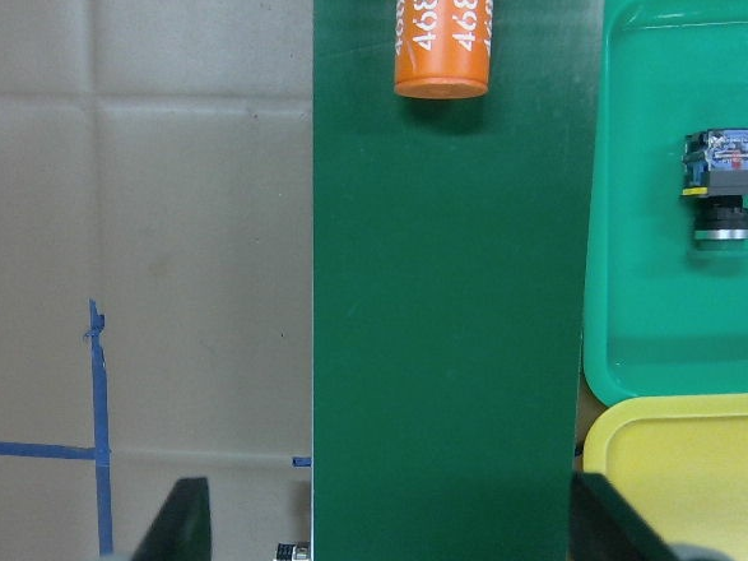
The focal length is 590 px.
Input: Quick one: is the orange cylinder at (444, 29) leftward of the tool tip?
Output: no
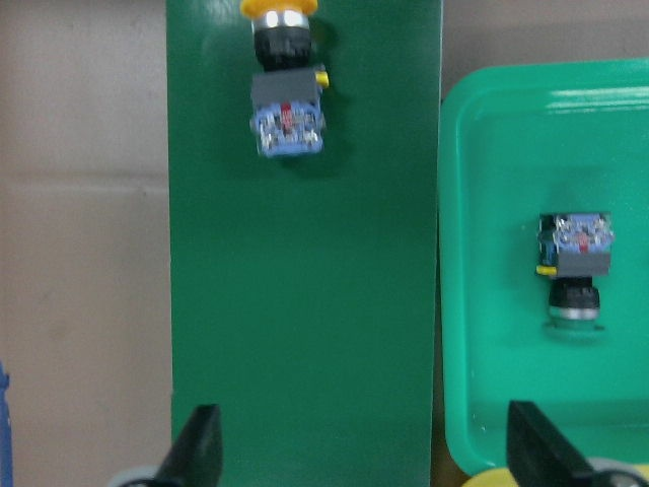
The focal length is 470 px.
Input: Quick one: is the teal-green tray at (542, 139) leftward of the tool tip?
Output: no
